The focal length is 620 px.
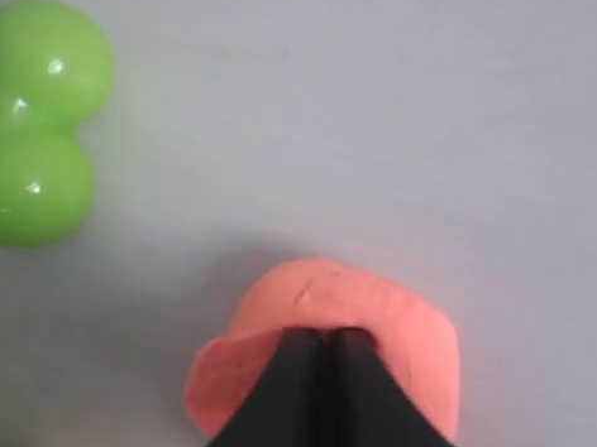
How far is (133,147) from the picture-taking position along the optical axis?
0.530 ft

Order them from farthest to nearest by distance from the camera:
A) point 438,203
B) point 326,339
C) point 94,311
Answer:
point 94,311 > point 438,203 > point 326,339

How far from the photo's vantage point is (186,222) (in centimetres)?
15.6

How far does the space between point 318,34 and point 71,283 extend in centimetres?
8.9

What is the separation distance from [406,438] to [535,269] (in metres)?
0.068

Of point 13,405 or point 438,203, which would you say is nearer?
point 438,203

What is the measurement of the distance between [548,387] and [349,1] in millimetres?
98

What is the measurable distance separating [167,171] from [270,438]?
93mm

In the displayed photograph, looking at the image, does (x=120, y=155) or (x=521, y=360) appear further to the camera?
(x=120, y=155)

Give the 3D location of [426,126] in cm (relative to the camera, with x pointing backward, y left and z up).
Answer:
(-14.1, -2.9, 2.2)

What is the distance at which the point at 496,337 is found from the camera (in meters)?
0.134

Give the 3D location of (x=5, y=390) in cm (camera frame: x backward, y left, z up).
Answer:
(-16.7, 7.6, -4.3)

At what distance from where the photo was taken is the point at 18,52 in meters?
0.142

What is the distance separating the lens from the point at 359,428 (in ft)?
0.268

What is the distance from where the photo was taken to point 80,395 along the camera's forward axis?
0.529ft

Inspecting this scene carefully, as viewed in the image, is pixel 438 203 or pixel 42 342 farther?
pixel 42 342

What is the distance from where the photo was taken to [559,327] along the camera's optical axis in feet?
0.430

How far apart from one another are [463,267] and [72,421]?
10.4 centimetres

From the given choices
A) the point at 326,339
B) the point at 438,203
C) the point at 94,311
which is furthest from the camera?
the point at 94,311

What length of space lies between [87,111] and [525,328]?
0.113m

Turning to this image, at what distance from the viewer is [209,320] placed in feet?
0.502

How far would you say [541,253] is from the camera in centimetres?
13.3

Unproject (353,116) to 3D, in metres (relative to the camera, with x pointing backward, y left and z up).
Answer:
(-0.146, -0.013, 0.025)
